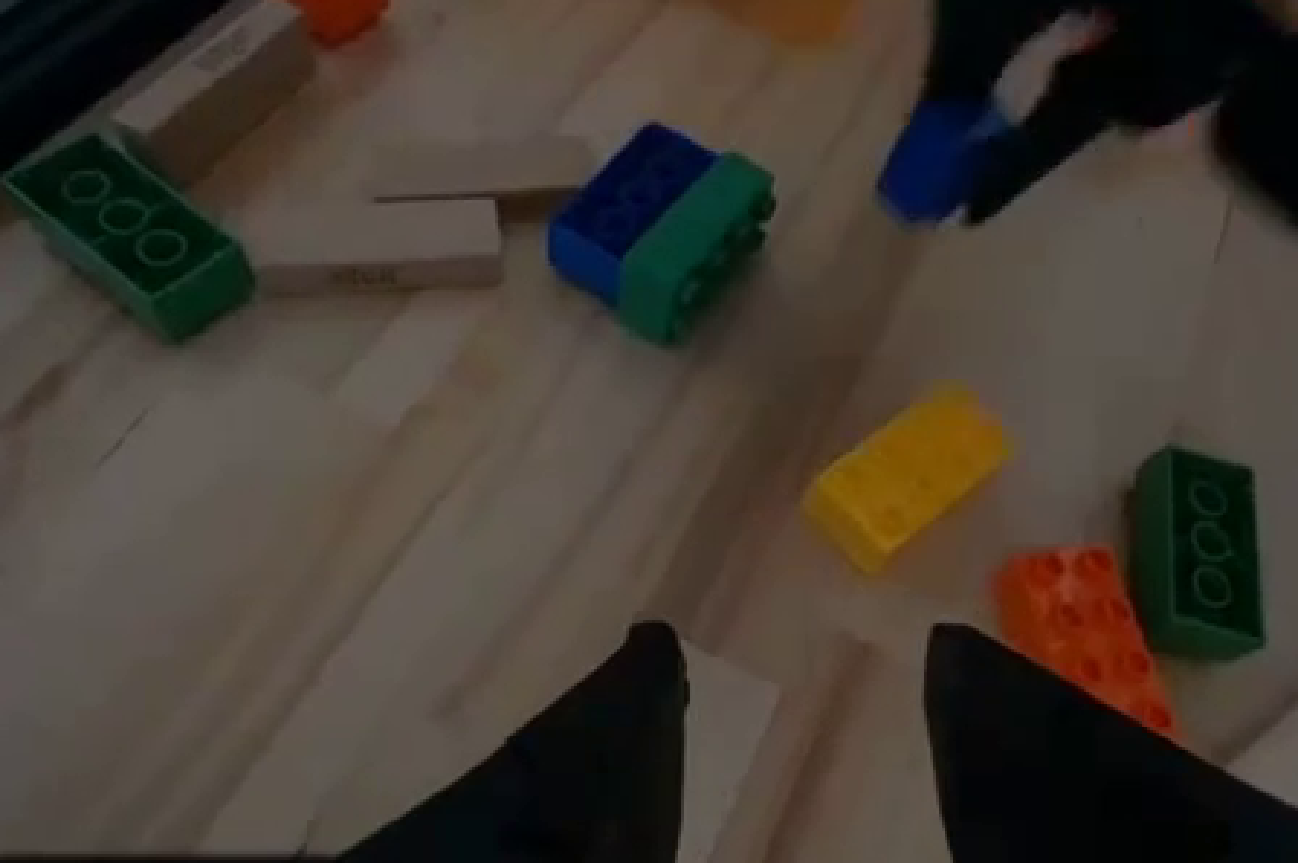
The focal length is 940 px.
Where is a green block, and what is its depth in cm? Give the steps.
Position in the image: (123, 227)
Edge pixels: (40, 156), (225, 314)
Span in the image = sqrt((225 - 40)^2 + (314 - 156)^2) = 243 px
Actual span ≈ 6.9 cm
Distance = focal length * actual span / span in the image = 940 * 6.9 / 243 = 26.7 cm
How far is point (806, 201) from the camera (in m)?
0.359
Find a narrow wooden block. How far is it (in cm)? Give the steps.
Position in the image: (340, 247)
Edge pixels: (251, 252), (500, 240)
Span in the image = sqrt((500 - 251)^2 + (252 - 240)^2) = 249 px
Actual span ≈ 7.5 cm
Distance = focal length * actual span / span in the image = 940 * 7.5 / 249 = 28.3 cm
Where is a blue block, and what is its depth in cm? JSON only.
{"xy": [662, 160], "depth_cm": 32.1}
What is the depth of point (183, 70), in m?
0.298
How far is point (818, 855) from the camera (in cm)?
24.9
